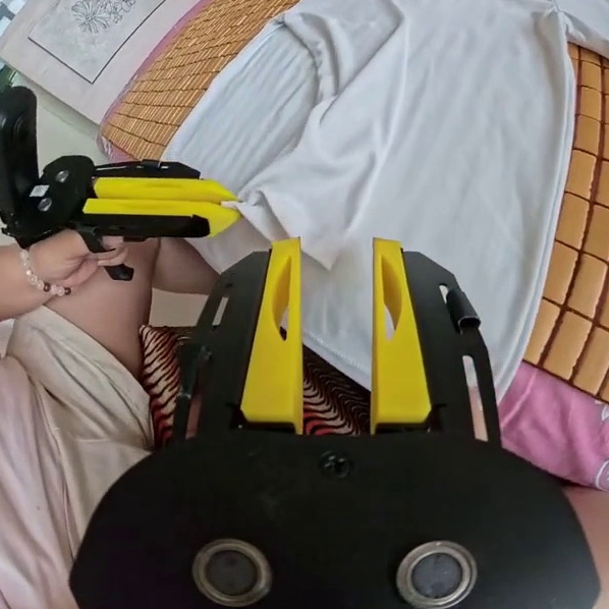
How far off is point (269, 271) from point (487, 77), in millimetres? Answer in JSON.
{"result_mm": 300}

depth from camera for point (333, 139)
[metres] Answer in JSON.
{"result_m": 0.259}

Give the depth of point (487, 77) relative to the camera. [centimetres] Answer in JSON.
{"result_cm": 18.6}

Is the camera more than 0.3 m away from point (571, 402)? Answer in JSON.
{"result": false}

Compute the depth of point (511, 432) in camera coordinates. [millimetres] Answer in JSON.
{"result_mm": 174}

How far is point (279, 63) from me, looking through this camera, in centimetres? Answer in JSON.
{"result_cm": 32.9}

